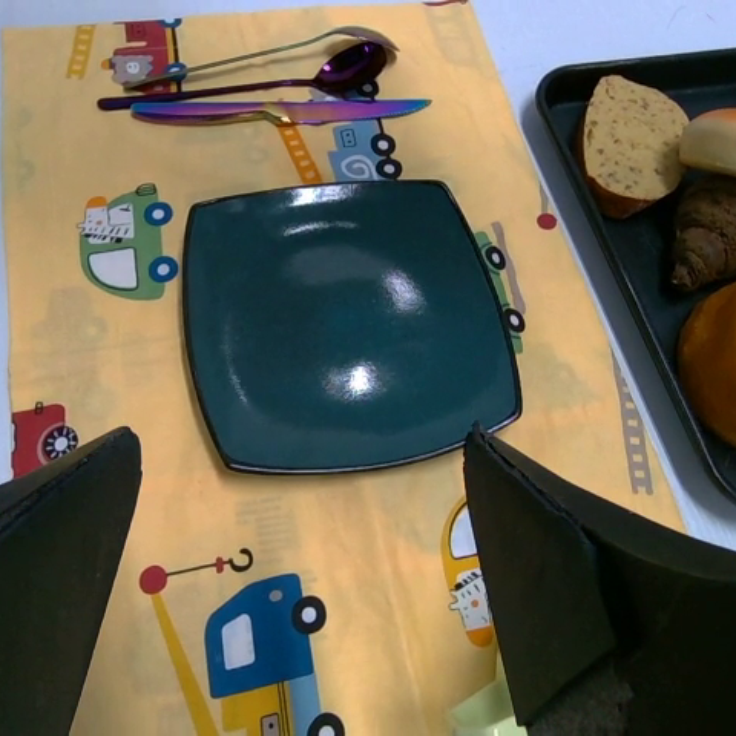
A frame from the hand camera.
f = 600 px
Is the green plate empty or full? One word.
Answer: Empty
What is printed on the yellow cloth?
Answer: Cartoon vehicles and animals
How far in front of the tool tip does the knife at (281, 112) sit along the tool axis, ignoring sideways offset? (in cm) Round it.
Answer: 34 centimetres
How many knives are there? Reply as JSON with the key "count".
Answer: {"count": 1}
